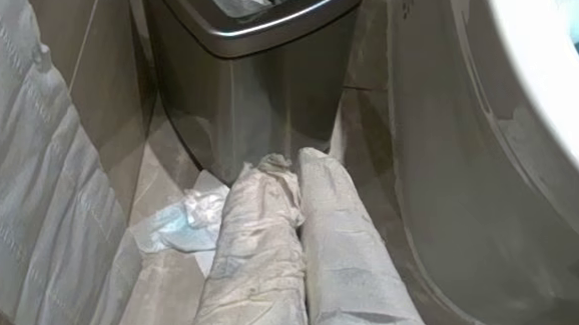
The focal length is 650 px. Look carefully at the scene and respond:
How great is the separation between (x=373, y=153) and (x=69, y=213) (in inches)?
23.52

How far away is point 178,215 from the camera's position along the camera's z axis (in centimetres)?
81.1

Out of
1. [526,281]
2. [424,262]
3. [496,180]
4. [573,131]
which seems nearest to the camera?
[573,131]

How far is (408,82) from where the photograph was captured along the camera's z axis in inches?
30.44

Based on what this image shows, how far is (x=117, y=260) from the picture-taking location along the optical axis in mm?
400

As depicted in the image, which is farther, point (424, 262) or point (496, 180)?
point (424, 262)

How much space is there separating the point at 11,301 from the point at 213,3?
41.7cm

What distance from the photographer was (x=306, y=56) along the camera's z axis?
2.160ft

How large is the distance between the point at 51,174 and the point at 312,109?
487mm

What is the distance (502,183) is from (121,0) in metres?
0.430

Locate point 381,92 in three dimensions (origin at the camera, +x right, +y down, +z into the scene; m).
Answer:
(0.122, -0.093, 0.910)

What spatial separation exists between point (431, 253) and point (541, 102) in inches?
14.16

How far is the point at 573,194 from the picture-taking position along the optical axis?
394 mm

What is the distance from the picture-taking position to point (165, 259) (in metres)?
0.780

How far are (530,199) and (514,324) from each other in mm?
313

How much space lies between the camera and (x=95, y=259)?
14.04 inches

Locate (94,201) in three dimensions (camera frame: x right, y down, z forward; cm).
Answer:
(-10.6, 2.1, 34.6)

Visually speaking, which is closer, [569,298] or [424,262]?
[569,298]

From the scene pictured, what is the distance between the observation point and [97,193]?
0.349 meters

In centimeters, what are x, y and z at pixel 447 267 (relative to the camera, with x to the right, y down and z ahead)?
(16.9, 11.5, 71.5)

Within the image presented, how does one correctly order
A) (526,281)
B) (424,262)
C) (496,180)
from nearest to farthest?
1. (496,180)
2. (526,281)
3. (424,262)

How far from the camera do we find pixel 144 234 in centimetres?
79.4
